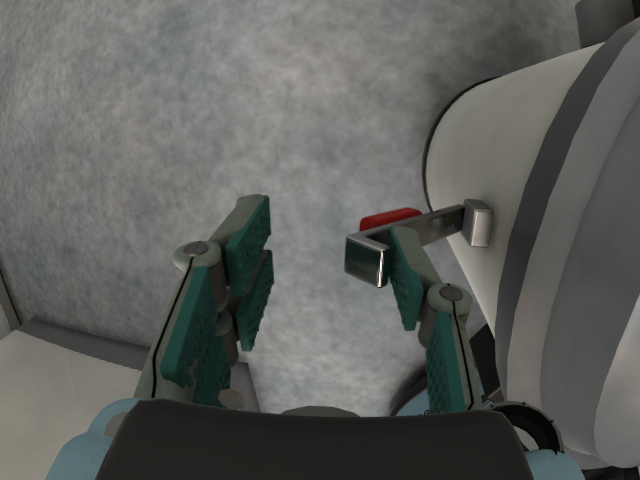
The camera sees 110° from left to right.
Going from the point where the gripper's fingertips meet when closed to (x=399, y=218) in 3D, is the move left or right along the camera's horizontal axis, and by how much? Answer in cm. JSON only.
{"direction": "right", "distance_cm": 3.7}

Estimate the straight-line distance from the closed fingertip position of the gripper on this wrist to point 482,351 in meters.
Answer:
0.189

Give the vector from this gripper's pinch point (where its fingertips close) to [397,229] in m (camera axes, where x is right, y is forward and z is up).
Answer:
(0.029, 0.005, 0.014)

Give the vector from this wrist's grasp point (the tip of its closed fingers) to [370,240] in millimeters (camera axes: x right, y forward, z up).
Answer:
(17, 1, 9)

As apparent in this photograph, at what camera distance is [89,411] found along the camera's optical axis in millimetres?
572

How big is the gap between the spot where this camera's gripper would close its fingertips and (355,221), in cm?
47.6

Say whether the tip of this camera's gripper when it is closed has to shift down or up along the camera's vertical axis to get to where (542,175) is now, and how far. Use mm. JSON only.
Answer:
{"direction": "up", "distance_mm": 35}

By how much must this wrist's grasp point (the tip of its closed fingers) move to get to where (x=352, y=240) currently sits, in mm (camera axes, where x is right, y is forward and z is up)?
(10, 5, 9)

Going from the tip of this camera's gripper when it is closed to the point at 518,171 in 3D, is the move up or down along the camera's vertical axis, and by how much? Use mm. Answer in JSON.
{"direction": "up", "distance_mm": 45}

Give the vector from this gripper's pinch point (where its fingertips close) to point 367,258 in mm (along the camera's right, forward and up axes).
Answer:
(16, 0, 2)

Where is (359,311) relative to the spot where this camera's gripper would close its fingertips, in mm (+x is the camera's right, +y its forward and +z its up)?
(77, 532, -136)

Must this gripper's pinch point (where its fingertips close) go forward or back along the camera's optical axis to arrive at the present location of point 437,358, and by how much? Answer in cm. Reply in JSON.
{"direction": "back", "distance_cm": 5.2}

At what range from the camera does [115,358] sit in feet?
2.535

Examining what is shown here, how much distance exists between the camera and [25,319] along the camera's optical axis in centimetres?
99.1

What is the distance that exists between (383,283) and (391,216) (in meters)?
0.046

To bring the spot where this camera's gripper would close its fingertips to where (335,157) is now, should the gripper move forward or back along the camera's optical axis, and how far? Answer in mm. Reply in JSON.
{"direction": "forward", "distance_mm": 438}

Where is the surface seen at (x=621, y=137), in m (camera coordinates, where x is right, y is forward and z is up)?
(0.116, 0.086, 0.039)

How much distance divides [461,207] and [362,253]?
98mm

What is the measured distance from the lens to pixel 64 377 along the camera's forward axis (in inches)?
26.42
